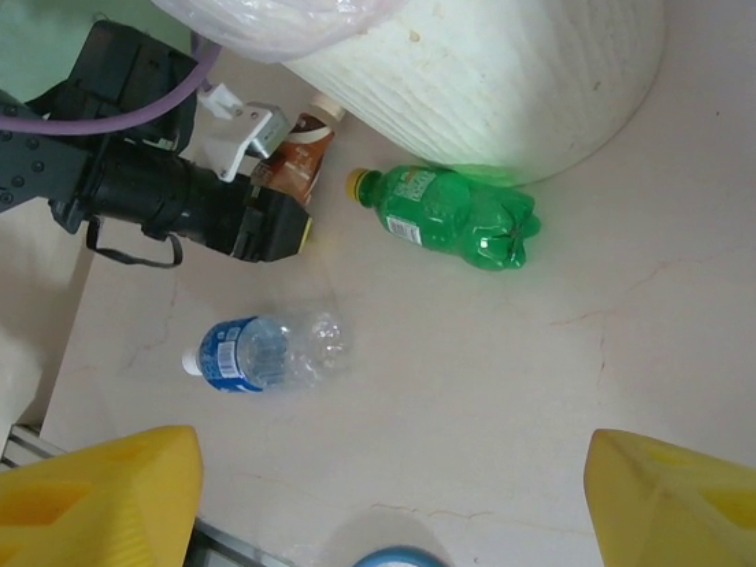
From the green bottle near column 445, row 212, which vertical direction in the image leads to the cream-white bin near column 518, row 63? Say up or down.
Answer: Up.
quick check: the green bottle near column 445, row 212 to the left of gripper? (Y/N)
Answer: N.
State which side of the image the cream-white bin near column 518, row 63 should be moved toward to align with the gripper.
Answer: Left.
